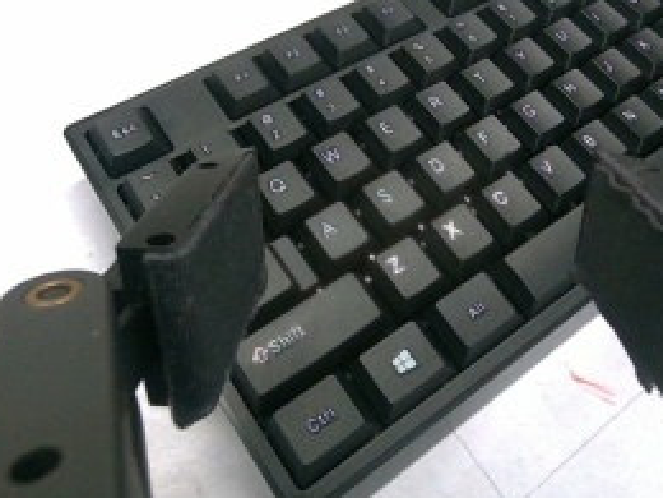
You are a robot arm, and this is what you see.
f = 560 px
- distance from camera to point column 123, row 294: 8.2 cm
- point column 246, row 287 camera depth: 10.3 cm
- point column 299, row 496 vs the keyboard near column 508, row 100 closest: point column 299, row 496
- farthest of point column 643, row 274 and point column 14, row 277: point column 14, row 277
- the keyboard near column 508, row 100 distance from point column 299, row 496: 13.1 cm
- point column 419, row 134 z-depth: 16.2 cm
- point column 450, row 443 distance to camera: 14.2 cm
- Euclidean point column 643, row 274–point column 123, row 294: 8.0 cm
